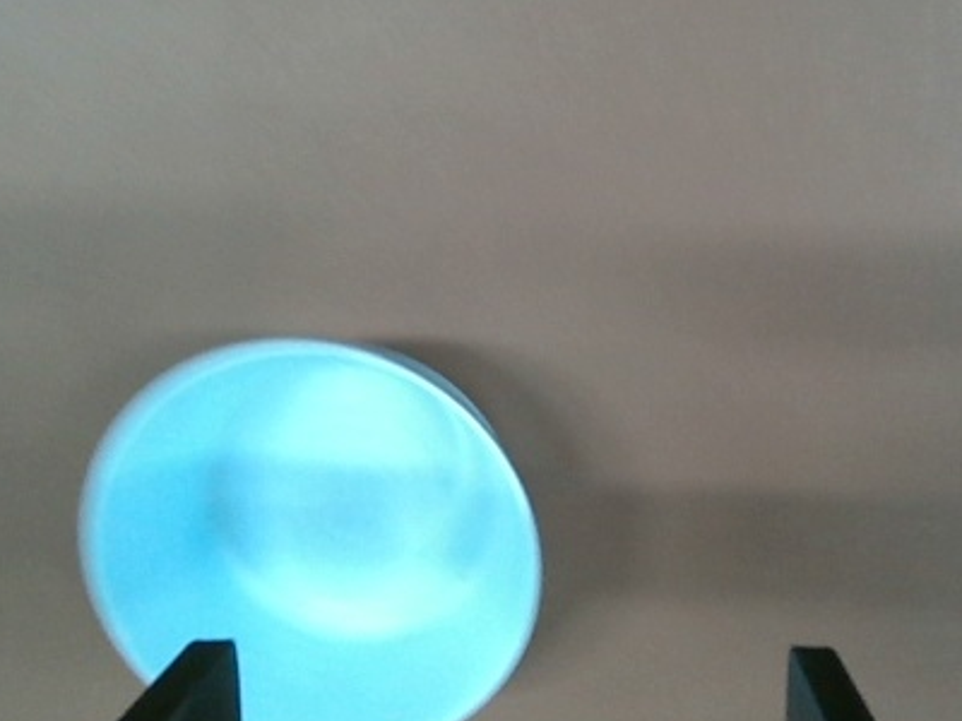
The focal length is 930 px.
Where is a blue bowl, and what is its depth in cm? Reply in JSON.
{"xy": [306, 503], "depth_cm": 27.9}
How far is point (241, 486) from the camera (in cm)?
27.7
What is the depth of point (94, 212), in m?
0.269
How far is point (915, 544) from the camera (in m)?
0.285
